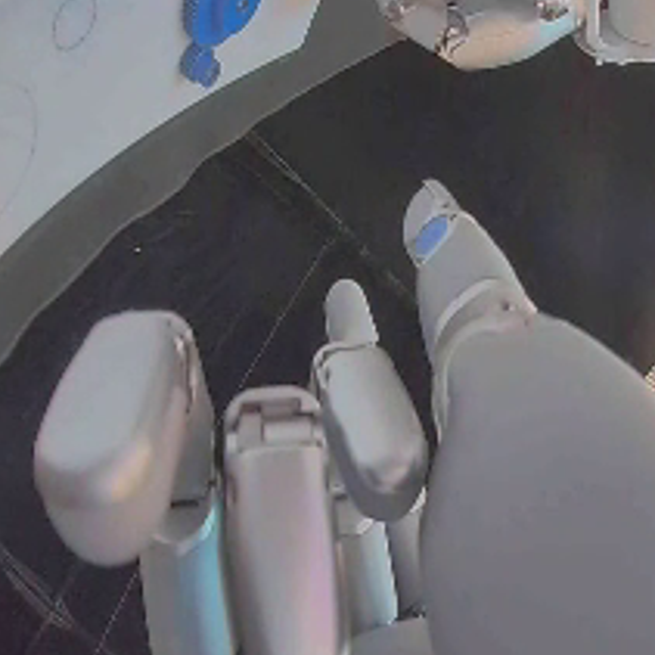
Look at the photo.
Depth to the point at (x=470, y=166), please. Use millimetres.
988 millimetres

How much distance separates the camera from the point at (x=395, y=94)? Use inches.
37.7 inches

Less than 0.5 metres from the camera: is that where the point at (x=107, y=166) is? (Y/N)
Y

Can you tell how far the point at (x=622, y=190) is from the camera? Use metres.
0.906 metres

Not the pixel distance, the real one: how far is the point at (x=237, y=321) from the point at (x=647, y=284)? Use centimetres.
112.1 centimetres

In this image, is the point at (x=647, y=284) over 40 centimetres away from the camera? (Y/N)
Y

